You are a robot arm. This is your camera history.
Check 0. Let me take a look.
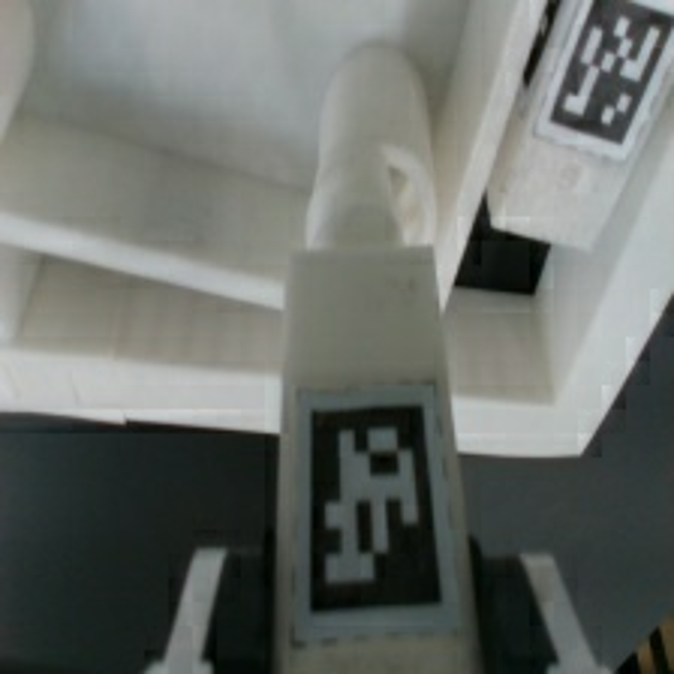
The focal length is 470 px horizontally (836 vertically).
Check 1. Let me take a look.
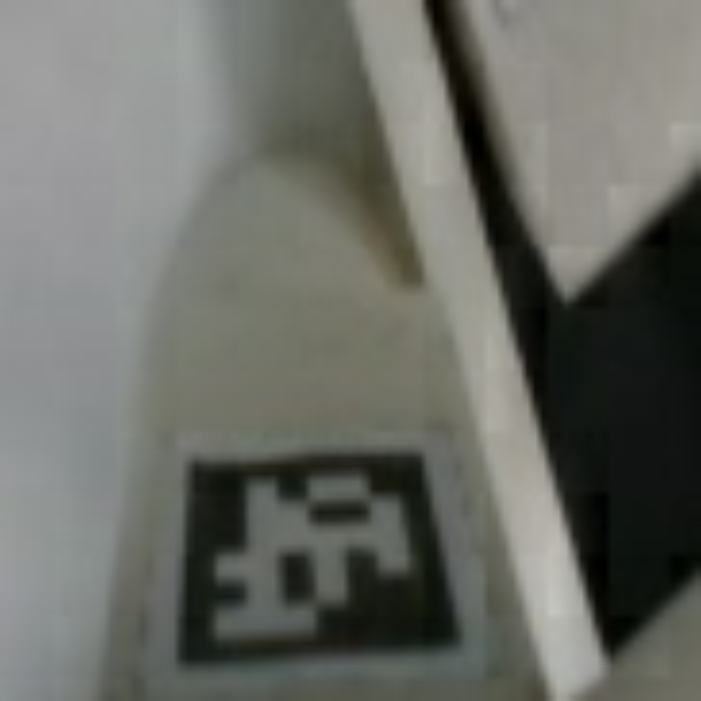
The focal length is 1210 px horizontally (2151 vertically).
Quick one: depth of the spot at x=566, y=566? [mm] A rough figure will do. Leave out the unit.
138
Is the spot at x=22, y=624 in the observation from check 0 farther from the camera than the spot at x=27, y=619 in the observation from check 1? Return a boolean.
true
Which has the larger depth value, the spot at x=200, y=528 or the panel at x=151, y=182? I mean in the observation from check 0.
spot at x=200, y=528
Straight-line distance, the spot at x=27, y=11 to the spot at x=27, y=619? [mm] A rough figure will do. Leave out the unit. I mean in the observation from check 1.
46
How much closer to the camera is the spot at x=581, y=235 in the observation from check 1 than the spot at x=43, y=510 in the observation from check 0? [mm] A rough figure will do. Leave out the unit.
138
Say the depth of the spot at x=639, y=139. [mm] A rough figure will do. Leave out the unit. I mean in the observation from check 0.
119
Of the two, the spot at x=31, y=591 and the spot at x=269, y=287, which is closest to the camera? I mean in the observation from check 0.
spot at x=269, y=287
